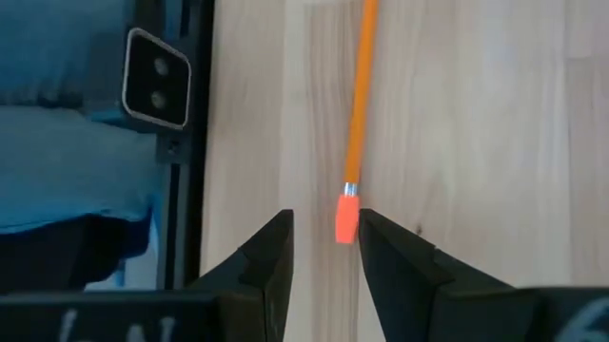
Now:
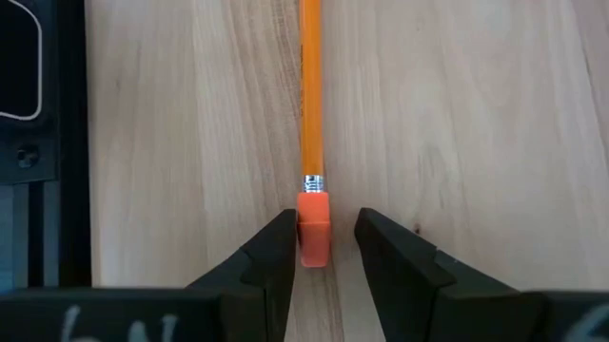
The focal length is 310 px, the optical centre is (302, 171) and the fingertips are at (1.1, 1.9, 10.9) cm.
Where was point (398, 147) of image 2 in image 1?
[413, 170]
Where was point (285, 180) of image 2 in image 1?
[334, 184]
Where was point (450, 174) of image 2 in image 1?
[448, 191]
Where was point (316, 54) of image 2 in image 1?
[364, 103]
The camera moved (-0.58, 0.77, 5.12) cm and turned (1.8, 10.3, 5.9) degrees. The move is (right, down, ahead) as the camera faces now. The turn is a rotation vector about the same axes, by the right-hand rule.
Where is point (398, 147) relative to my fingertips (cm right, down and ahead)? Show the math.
Match in image 1: (413, 170)
Lens distortion: small
Corrected for the turn = (413, 170) rotated by (-1.8, -10.3, -5.9) degrees = (353, 171)
Shift in x = 353 - 398 = -45 px
Pixels from centre = 353 - 302 = 51 px
Depth = (focal length * move right - pixels from centre * move ahead) / shift = (310 * (-0.58) - 51 * 5.12) / (-45) = (-179.8 - 261.12) / (-45) = -440.92 / (-45) = 9.8 cm
Right of the camera = (x - centre x) * depth / focal length = (398 - 302) * 9.8 / 310 = 3.0 cm
Down from the camera = (y - centre y) * depth / focal length = (147 - 171) * 9.8 / 310 = -0.8 cm
From the fingertips = (right, down, depth) - fingertips = (3.0, -0.8, 9.8) - (1.1, 1.9, 10.9) = (1.9, -2.7, -1.1) cm
Between the fingers? no
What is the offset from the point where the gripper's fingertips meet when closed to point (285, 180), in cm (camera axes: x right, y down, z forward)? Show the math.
Match in image 1: (334, 184)
Lens distortion: small
Corrected for the turn = (334, 184) rotated by (-1.8, -10.3, -5.9) degrees = (280, 193)
Shift in y = 193 - 180 = 13 px
Pixels from centre = 193 - 171 = 22 px
Depth = (focal length * move down - pixels from centre * move ahead) / shift = (310 * 0.77 - 22 * 5.12) / 13 = (238.7 - 112.64) / 13 = 126.06 / 13 = 9.7 cm
Right of the camera = (x - centre x) * depth / focal length = (285 - 302) * 9.7 / 310 = -0.5 cm
Down from the camera = (y - centre y) * depth / focal length = (180 - 171) * 9.7 / 310 = 0.3 cm
From the fingertips = (right, down, depth) - fingertips = (-0.5, 0.3, 9.7) - (1.1, 1.9, 10.9) = (-1.6, -1.6, -1.2) cm
Between the fingers? no
